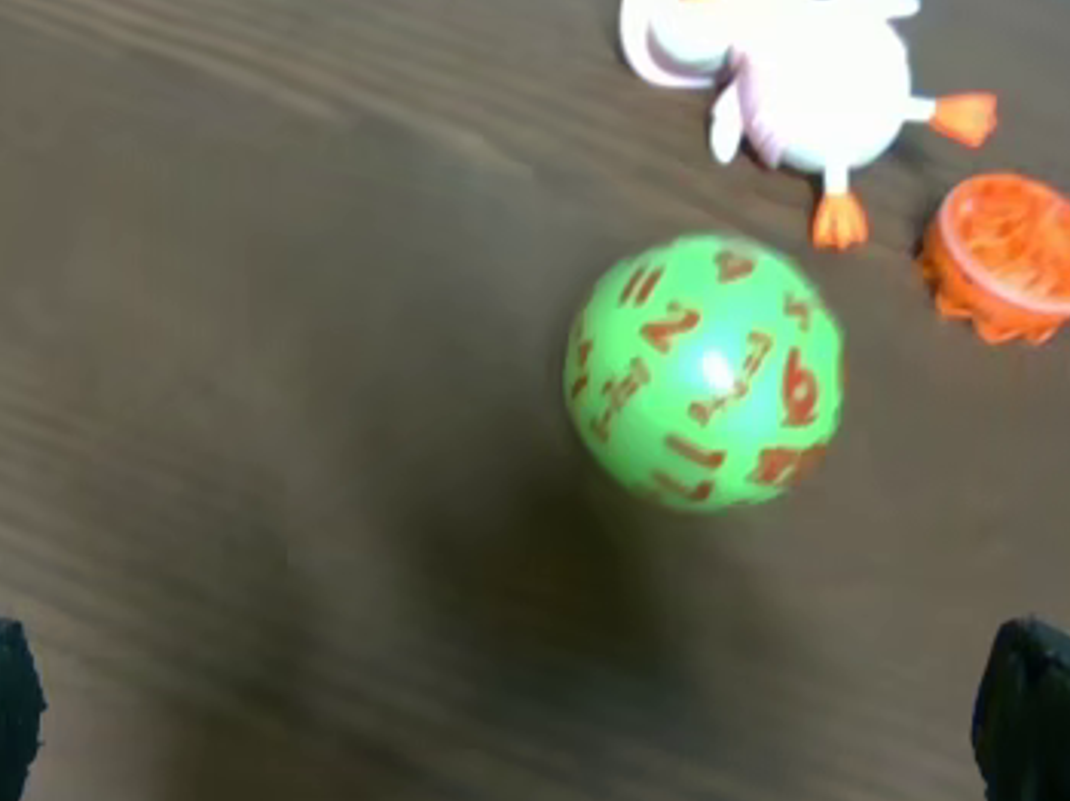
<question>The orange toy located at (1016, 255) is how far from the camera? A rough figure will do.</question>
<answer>30 centimeters</answer>
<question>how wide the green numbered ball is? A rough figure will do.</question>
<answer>6 centimeters</answer>
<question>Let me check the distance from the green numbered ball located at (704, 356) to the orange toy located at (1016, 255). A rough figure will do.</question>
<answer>14 centimeters</answer>
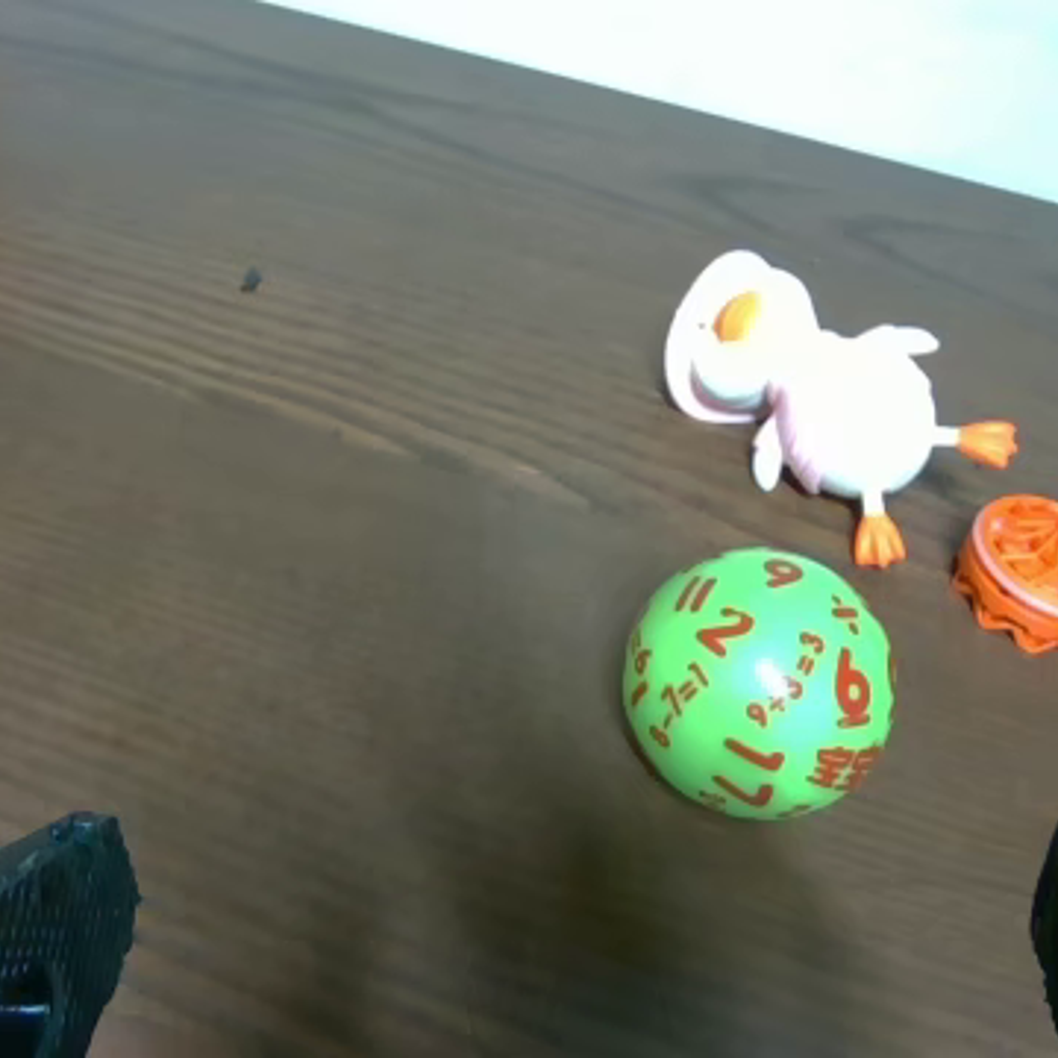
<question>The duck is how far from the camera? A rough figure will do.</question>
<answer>32 centimeters</answer>
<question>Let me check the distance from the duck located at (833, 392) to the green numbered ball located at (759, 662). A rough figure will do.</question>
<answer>14 centimeters</answer>
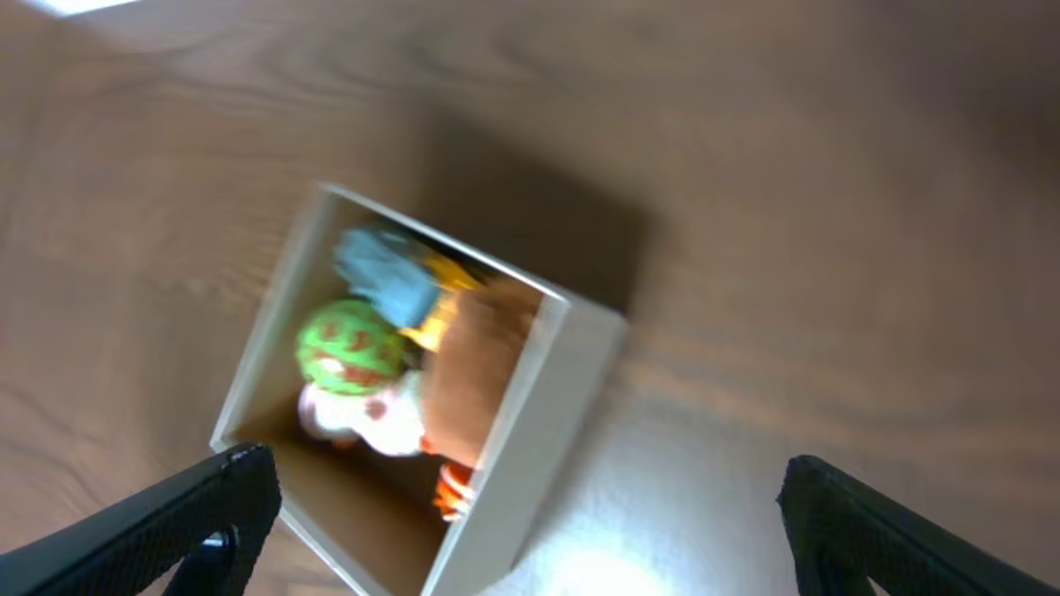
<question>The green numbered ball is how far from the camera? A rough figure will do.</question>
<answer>33 centimeters</answer>
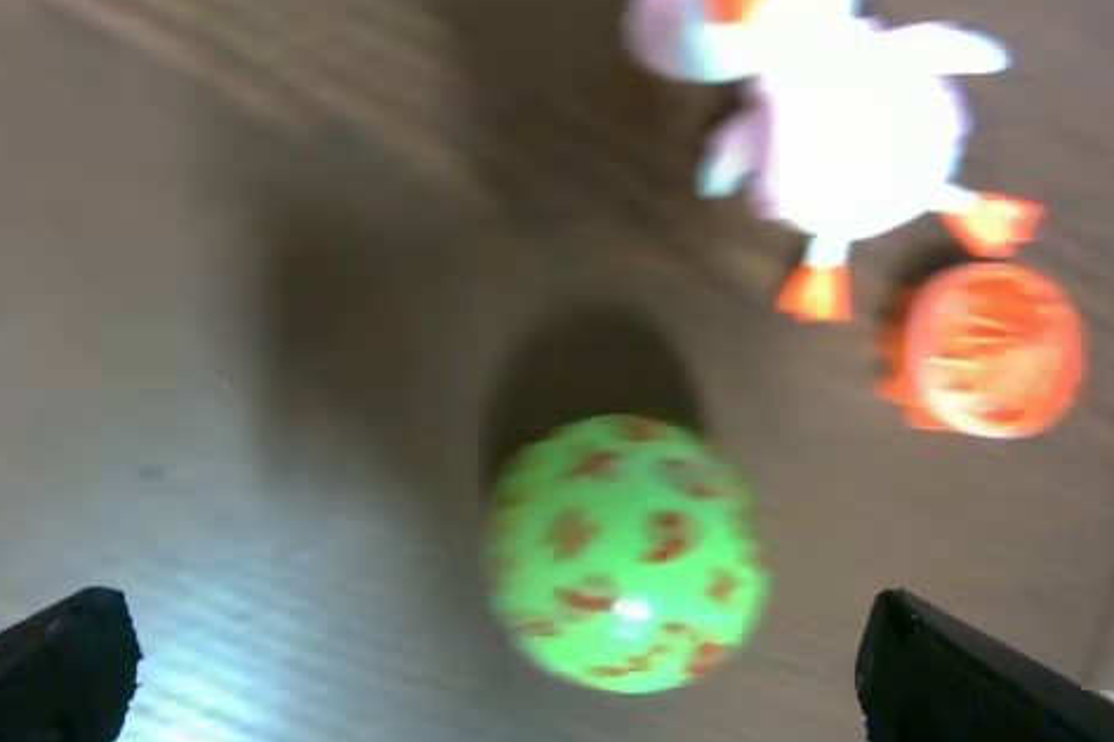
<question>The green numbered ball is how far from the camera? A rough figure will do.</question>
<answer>16 centimeters</answer>
